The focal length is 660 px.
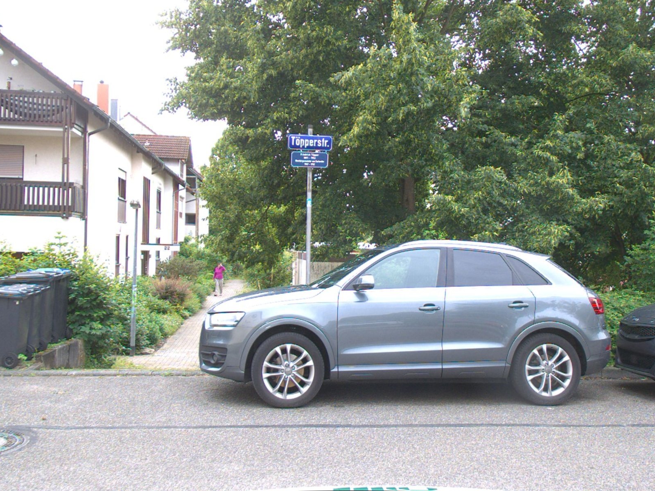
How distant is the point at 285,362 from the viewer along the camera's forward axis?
6310mm

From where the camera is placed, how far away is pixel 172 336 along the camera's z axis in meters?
20.0

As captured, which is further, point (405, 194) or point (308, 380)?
point (405, 194)

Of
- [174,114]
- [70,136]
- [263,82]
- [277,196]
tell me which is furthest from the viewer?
[70,136]

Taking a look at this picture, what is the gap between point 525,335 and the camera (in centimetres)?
643

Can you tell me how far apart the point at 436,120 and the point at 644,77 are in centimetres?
522

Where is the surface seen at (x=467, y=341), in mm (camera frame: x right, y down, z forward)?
(1371, 899, 6423)

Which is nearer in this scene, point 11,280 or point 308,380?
point 308,380

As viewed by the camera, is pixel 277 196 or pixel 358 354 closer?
pixel 358 354

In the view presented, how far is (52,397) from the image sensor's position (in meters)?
6.76

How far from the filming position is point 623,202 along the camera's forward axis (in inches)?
408

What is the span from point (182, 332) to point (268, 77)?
12699 mm

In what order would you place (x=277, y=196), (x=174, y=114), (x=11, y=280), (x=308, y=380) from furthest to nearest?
(x=277, y=196) → (x=174, y=114) → (x=11, y=280) → (x=308, y=380)

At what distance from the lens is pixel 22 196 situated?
22.9 metres

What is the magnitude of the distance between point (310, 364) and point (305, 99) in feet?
16.1

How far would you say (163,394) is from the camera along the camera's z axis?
690cm

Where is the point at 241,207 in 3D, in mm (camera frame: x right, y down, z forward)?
(-1884, -802, 14542)

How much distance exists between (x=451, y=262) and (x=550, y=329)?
4.11ft

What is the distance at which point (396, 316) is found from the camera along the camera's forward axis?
20.9 ft

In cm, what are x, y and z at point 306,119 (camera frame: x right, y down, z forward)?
(-35, -204, 1120)

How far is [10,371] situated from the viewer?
8277mm

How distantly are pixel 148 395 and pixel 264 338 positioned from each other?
142 centimetres

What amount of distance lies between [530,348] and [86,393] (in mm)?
4551
